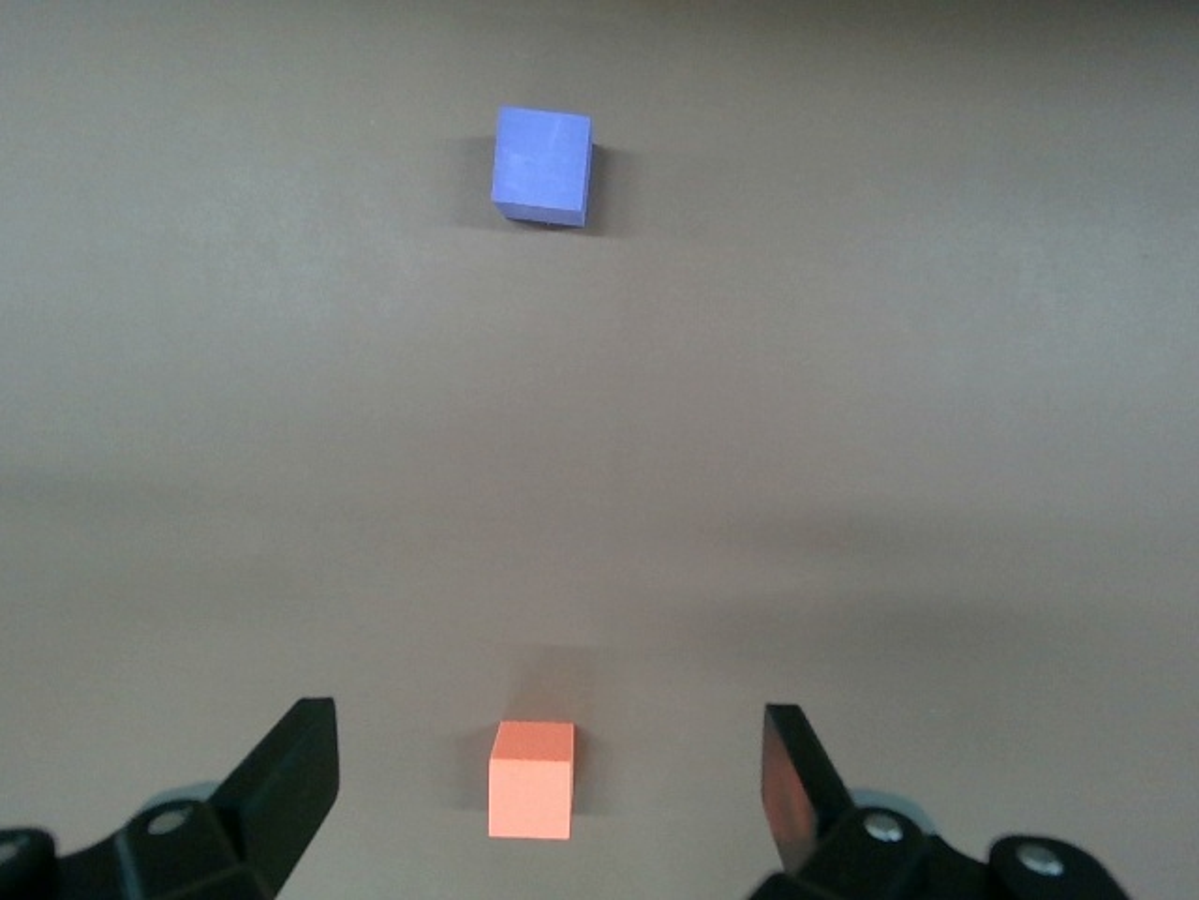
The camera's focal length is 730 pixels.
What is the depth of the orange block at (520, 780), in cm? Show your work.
Actual size ≈ 6.1 cm
Endpoints: (489, 780), (572, 780)
Size in the image = 572 - 489 = 83 px
Depth = focal length × actual size / size in the image = 730 × 6.1 / 83 = 53.7 cm
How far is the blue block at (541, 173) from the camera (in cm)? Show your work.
Actual size ≈ 6.9 cm
Endpoints: (537, 221), (547, 110)
Size in the image = √((547 - 537)² + (221 - 110)²) = 111 px
Depth = focal length × actual size / size in the image = 730 × 6.9 / 111 = 45.4 cm
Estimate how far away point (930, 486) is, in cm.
55.5
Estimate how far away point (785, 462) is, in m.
0.552
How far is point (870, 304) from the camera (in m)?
0.535
